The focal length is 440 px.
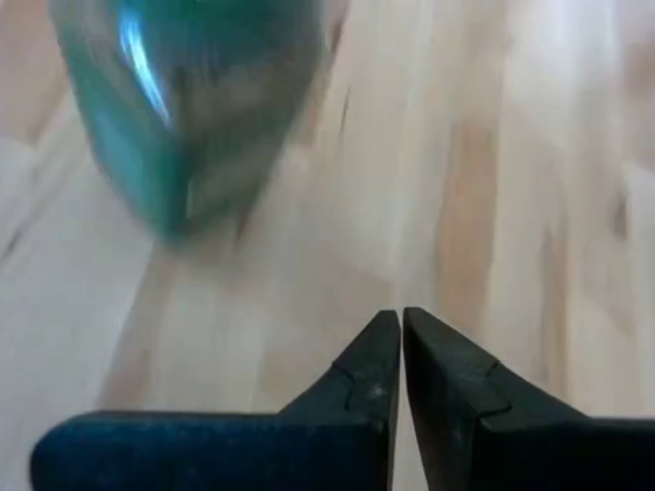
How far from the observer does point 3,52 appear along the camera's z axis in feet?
0.502

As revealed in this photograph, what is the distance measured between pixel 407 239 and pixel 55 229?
0.124 m

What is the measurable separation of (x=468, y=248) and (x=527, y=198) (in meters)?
0.048

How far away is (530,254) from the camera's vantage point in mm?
201

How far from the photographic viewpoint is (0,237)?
13.7cm

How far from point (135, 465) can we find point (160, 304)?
0.115m

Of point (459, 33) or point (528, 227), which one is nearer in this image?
point (528, 227)

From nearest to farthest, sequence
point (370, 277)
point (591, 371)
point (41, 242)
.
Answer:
point (41, 242) < point (370, 277) < point (591, 371)

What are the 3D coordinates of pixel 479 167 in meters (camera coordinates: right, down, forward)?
(0.073, -0.037, 0.207)

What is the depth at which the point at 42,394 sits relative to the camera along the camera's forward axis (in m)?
0.129

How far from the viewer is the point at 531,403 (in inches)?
2.30

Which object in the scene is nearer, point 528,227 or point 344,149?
point 344,149

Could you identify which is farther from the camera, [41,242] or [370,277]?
[370,277]

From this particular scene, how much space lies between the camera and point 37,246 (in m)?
0.139

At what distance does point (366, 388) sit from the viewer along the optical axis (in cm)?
6.4

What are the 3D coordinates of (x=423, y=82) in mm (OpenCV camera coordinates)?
(47, -79, 211)

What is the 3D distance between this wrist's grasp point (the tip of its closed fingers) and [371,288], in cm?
6.2

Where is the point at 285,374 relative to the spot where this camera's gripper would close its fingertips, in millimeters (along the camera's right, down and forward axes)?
(-31, 24, 42)

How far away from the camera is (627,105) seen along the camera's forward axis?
0.262m

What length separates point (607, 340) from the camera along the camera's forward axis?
0.202 m

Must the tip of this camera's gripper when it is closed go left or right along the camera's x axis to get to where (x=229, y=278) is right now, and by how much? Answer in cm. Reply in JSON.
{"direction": "left", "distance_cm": 5.0}

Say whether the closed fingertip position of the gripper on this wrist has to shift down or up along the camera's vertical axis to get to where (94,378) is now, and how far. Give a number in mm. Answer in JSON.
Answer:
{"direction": "down", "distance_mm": 19}

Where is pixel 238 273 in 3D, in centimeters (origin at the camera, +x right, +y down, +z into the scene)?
(-3.1, 1.0, 15.6)

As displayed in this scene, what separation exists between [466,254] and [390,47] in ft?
0.347

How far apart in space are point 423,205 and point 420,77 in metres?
0.068

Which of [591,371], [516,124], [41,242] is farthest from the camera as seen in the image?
[516,124]

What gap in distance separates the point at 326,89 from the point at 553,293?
0.456ft
